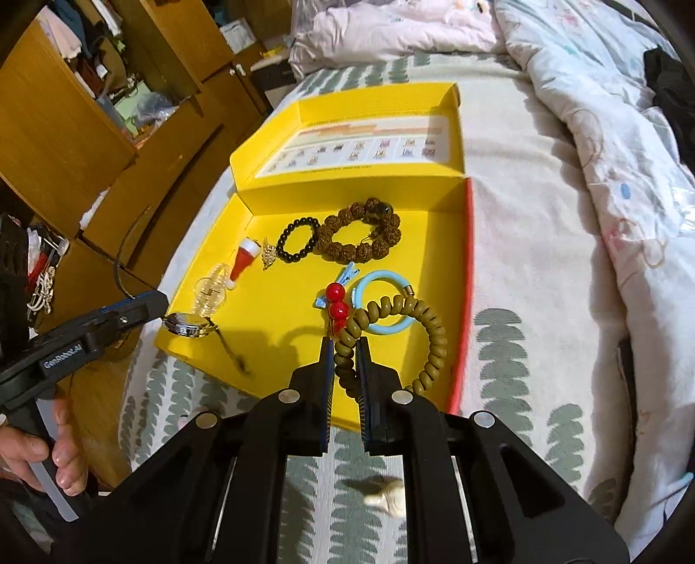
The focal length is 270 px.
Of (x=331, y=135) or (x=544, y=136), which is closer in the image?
(x=544, y=136)

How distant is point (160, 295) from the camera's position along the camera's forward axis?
158mm

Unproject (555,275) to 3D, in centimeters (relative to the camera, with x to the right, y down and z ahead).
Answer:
(22.3, -0.3, 21.8)

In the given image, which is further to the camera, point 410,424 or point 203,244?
point 203,244

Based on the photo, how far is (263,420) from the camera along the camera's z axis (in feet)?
0.22

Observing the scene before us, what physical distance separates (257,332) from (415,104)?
464mm

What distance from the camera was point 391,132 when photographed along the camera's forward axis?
362 mm

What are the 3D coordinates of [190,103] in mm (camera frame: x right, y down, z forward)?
(-650, -748, 823)

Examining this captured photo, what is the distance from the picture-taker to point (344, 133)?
0.40m

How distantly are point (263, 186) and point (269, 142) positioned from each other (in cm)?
12.9

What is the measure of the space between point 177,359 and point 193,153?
976 millimetres

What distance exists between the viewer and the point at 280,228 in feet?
1.24

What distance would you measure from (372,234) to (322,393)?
241 mm

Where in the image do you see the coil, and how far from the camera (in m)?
[391, 333], 0.235 m

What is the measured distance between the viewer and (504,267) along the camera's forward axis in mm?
243

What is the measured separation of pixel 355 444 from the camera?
7.98 inches

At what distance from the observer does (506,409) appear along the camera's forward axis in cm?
17.8
